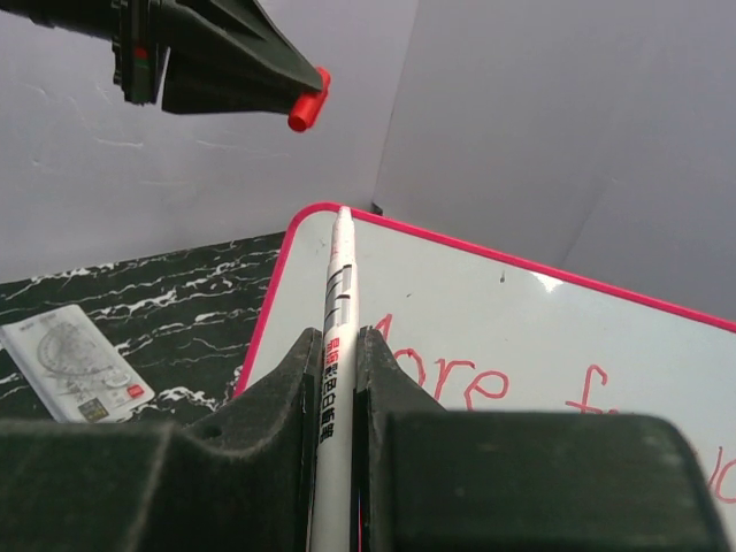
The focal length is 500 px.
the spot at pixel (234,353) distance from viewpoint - 562 mm
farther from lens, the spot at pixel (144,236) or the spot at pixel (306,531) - the spot at pixel (144,236)
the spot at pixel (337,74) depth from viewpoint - 784 mm
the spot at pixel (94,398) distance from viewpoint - 467 mm
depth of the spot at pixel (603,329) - 317 mm
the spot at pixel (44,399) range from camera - 455 mm
